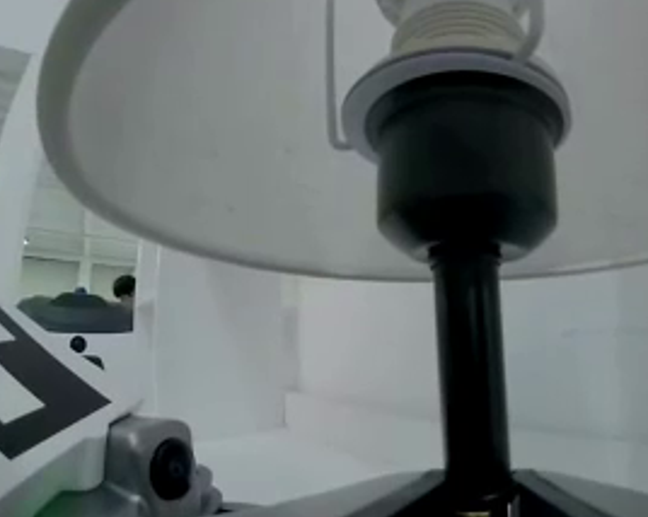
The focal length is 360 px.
Please determine how far apart pixel (313, 515) and the black stem at (477, 366) are. Reply in plain English.
Around 5.5 centimeters, point to point.
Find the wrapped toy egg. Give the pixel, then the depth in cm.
I can't tell, because I don't see any wrapped toy egg.
Determine the distance from pixel (180, 276) to pixel (346, 426). Reply in plain English.
It comes to 35.4 centimeters.
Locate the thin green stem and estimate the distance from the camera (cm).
I can't tell, because I don't see any thin green stem.
